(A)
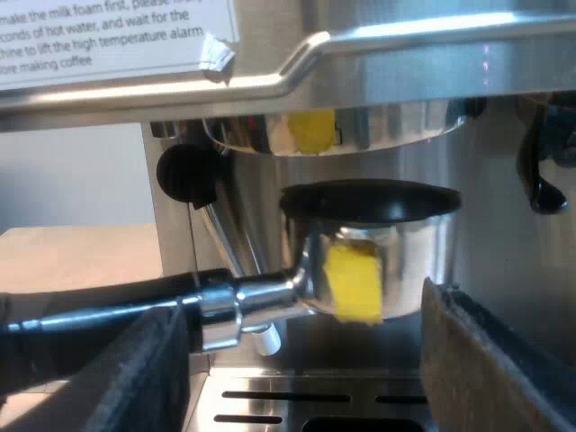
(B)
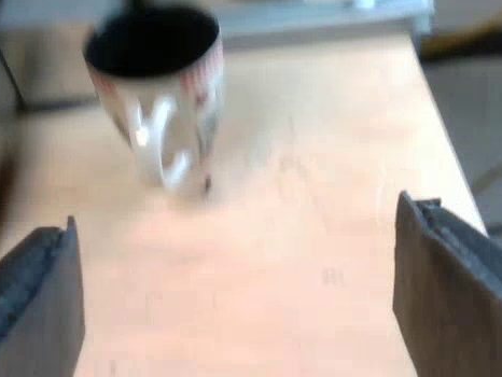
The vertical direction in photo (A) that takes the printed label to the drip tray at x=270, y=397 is down.
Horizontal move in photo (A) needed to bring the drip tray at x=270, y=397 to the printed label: left.
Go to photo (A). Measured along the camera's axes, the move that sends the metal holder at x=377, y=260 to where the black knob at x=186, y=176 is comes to 8 centimetres to the left, 3 centimetres up and 7 centimetres forward.
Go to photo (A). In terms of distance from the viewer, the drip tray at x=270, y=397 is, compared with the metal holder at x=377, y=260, farther.
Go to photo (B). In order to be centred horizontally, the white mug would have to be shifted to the right.
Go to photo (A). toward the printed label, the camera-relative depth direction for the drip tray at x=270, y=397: closer
